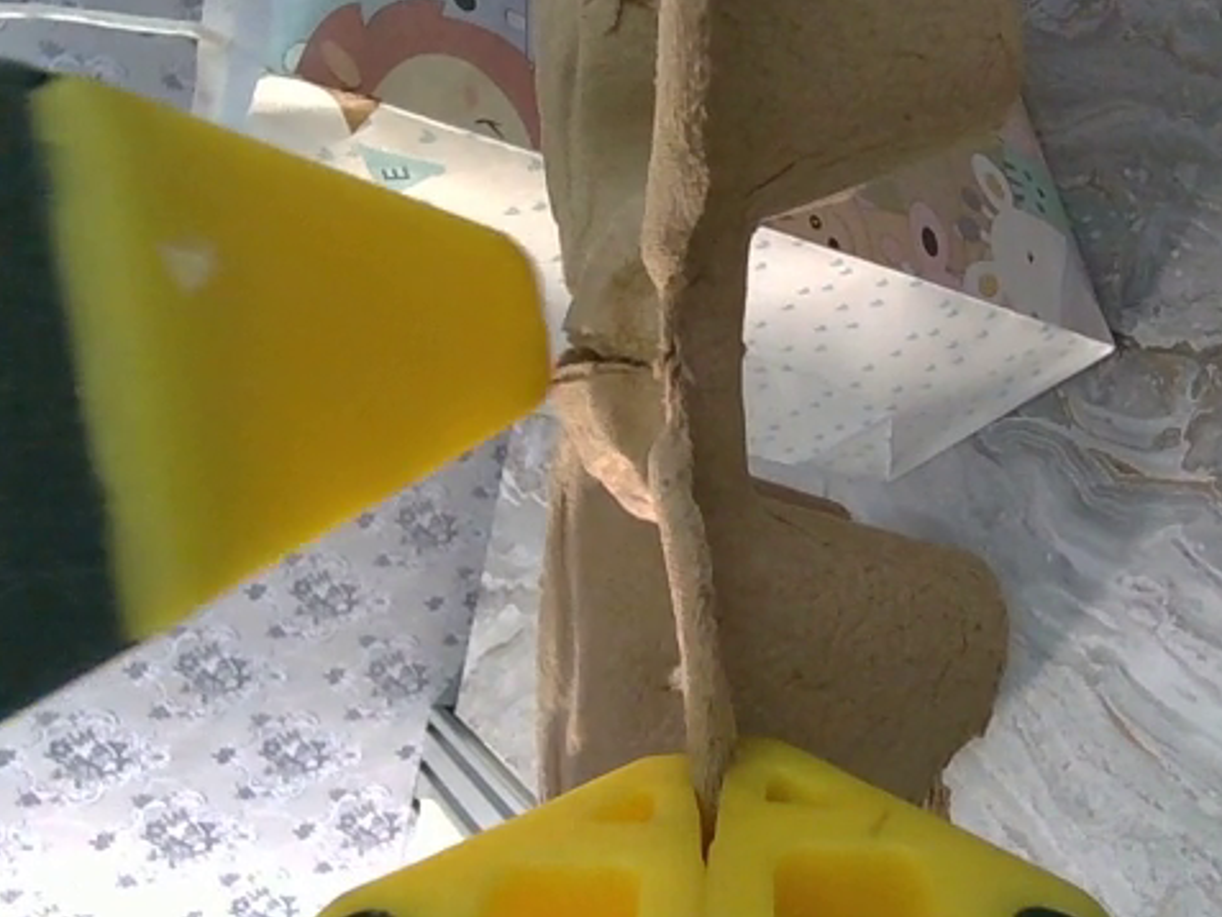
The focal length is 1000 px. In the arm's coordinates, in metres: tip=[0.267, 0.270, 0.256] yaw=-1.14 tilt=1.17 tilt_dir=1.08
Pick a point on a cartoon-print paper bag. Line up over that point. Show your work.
Cartoon-print paper bag: pixel (920, 303)
Spot straight below the gripper: (906, 798)
Offset right in the picture ≈ -0.091 m
Offset up in the picture ≈ 0.135 m
Picture right, in the arm's axes = (cos(yaw), sin(yaw)) = (cos(-1.14), sin(-1.14)) = (0.418, -0.909)
Picture up, in the arm's axes = (-sin(yaw), cos(yaw)) = (0.909, 0.418)
Move = offset right × picture right + offset up × picture up = -0.091 × (0.418, -0.909) + 0.135 × (0.909, 0.418) = (0.085, 0.139) m
Goal = tip + move = (0.267, 0.270) + (0.085, 0.139) = (0.352, 0.409) m
Length of the move = √(0.085² + 0.139²) = 0.163 m
Already lined up (within 0.02 m)? 0.163 ≥ 0.02, so no
